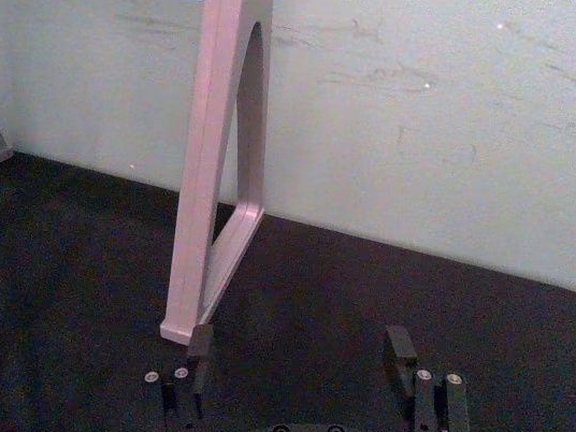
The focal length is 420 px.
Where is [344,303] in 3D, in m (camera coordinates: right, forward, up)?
(0.044, 0.334, -0.068)

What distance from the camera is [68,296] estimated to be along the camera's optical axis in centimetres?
30.1

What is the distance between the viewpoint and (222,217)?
15.97 inches

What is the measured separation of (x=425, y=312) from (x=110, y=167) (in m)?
0.341

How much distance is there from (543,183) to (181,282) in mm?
305

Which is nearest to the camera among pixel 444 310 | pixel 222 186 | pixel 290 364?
pixel 290 364

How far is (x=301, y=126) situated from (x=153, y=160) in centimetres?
16.1

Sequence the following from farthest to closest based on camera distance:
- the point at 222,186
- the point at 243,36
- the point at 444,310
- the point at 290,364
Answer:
the point at 222,186 > the point at 444,310 > the point at 290,364 > the point at 243,36

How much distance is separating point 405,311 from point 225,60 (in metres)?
0.234

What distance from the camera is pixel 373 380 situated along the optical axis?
0.280 meters

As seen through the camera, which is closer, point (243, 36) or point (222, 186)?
point (243, 36)

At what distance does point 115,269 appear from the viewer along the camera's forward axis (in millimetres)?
328

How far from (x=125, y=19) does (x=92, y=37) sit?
1.52 inches

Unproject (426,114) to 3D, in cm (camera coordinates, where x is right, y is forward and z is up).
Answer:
(11.4, 34.8, 8.4)

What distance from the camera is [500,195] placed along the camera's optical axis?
0.370 meters

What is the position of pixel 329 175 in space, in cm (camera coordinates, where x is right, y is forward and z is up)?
(3.8, 39.4, 3.8)

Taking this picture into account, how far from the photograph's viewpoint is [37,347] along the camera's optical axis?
263mm

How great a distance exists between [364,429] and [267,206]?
22.8cm

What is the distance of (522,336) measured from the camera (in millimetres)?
334

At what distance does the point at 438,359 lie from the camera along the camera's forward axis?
303 millimetres

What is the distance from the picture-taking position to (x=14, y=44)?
0.393 m

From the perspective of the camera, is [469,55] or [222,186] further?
[222,186]
